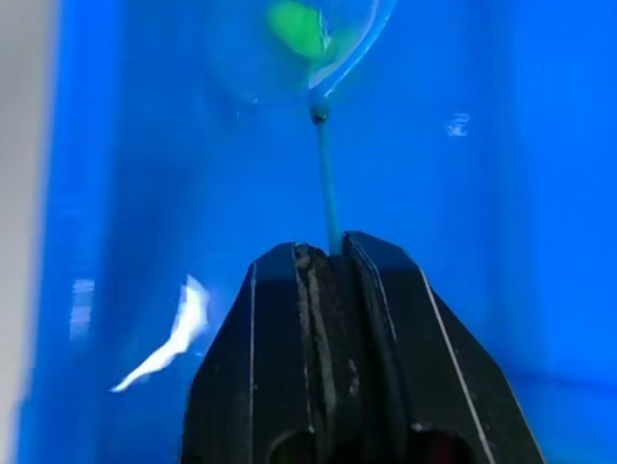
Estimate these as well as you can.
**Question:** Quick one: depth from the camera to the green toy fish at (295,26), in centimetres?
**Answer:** 15.5 cm.

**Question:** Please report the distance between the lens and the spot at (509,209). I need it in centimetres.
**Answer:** 20.0 cm.

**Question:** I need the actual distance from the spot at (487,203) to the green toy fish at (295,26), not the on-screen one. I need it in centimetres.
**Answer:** 9.7 cm.

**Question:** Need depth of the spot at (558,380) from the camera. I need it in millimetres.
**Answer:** 184 mm.

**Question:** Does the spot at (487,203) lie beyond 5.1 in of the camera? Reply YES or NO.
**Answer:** YES.

